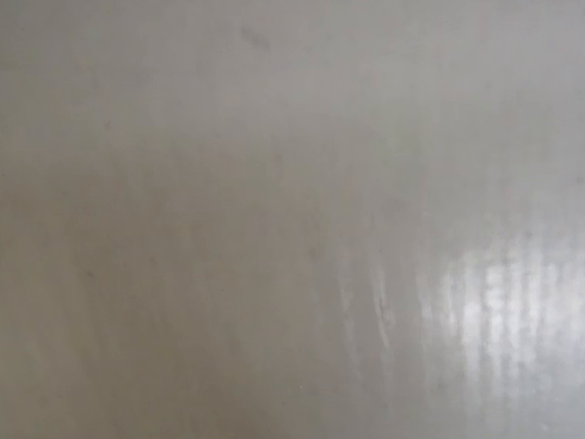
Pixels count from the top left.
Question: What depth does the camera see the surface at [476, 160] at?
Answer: 7 centimeters

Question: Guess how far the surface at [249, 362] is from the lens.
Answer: 8 centimeters

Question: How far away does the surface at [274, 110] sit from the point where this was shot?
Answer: 7 centimeters

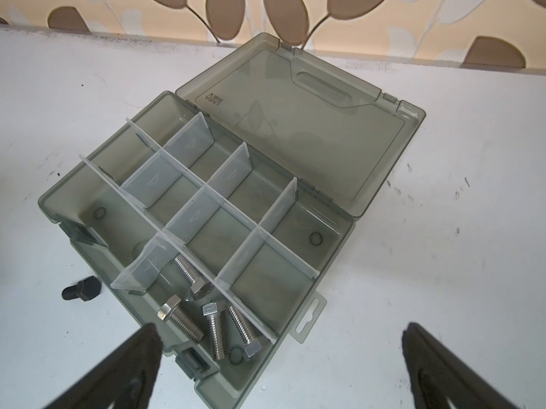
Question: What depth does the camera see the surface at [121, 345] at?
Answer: 8 centimeters

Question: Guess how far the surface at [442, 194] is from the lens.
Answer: 30 centimeters

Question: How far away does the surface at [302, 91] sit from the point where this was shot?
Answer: 38 centimeters

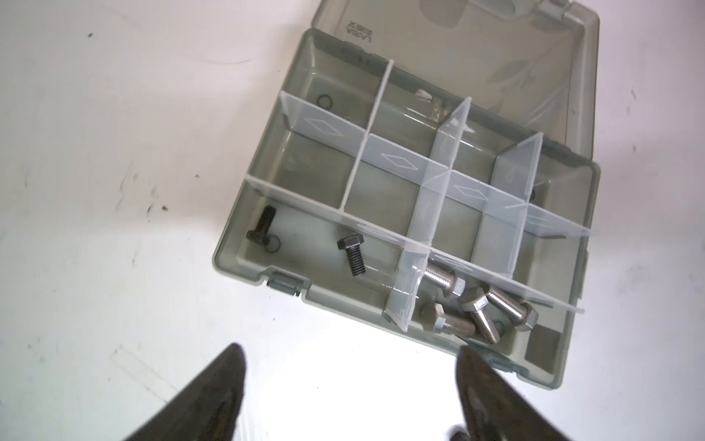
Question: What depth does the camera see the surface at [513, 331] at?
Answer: 25 centimeters

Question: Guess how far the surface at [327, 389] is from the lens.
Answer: 22 centimeters

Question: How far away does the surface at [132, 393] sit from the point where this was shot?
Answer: 20 centimeters

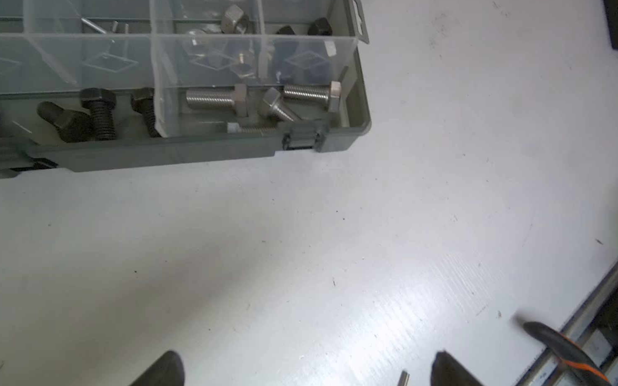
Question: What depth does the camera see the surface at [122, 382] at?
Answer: 19 centimeters

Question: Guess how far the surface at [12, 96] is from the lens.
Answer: 22 centimeters

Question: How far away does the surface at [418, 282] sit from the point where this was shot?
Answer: 24 centimeters

